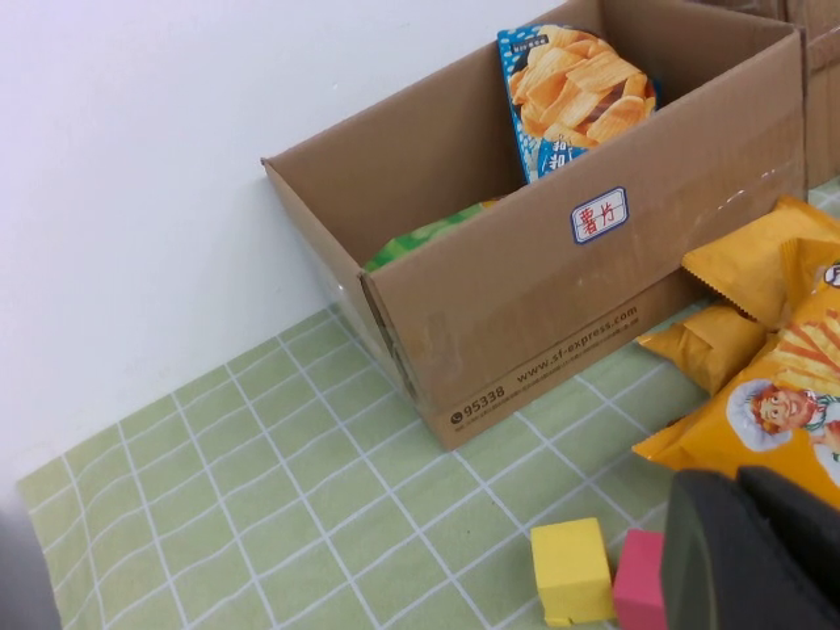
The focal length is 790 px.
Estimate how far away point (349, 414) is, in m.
0.57
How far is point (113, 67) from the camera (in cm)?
52.3
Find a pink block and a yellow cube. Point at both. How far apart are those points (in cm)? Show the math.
Pink block: pixel (637, 591), depth ≈ 36.7 cm
Yellow cube: pixel (570, 554), depth ≈ 39.2 cm
Offset across the image ≈ 2.7 cm
Depth offset = 39.2 − 36.7 = 2.5 cm
Straight-line distance = √(offset across the image² + depth offset²) = √(2.7² + 2.5²) = 3.7 cm
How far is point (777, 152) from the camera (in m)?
0.51
